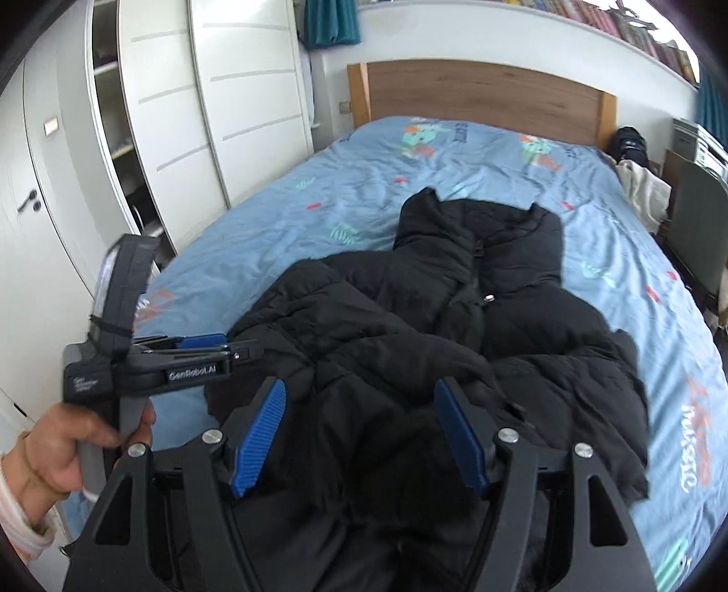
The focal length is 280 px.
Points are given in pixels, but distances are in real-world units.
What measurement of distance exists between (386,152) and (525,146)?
0.64m

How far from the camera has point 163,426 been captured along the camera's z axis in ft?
0.96

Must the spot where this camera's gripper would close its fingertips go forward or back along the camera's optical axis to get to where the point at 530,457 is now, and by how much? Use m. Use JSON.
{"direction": "back", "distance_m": 0.069}

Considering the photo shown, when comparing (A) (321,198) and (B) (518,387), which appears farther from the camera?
(A) (321,198)

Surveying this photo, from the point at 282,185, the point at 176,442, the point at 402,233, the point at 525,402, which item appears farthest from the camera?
the point at 282,185

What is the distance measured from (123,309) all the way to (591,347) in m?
0.40

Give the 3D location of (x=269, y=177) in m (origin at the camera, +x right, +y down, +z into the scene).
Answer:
(-0.476, -0.675, 1.301)

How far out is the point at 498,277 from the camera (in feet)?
1.17

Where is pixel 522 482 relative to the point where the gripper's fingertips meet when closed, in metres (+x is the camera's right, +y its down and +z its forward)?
(0.040, 0.008, -0.077)

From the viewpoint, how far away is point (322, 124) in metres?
1.61

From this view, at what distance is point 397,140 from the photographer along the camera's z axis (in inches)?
43.58

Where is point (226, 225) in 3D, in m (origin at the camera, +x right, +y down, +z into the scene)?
(-0.392, -0.237, 0.729)

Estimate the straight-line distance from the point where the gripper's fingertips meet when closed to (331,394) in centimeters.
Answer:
8.3

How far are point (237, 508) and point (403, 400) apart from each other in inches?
6.76

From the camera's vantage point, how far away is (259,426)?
0.08 metres

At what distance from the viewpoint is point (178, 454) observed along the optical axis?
0.214 ft

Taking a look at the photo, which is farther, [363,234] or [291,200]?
[291,200]

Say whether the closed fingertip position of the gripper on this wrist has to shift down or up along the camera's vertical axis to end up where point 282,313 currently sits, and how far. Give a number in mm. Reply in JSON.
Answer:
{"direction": "up", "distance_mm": 30}

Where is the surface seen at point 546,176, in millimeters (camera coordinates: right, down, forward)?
(695, -484, 789)

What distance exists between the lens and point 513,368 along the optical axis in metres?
0.22

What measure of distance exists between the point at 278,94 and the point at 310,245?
1203mm

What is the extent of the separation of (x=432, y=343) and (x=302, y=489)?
0.16 metres

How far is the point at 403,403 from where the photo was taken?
0.639ft

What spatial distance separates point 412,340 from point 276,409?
0.14 metres

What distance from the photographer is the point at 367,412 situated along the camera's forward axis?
0.619ft

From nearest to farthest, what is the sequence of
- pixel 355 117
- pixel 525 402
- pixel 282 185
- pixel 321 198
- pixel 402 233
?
pixel 525 402, pixel 402 233, pixel 321 198, pixel 282 185, pixel 355 117

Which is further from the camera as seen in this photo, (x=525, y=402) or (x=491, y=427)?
(x=525, y=402)
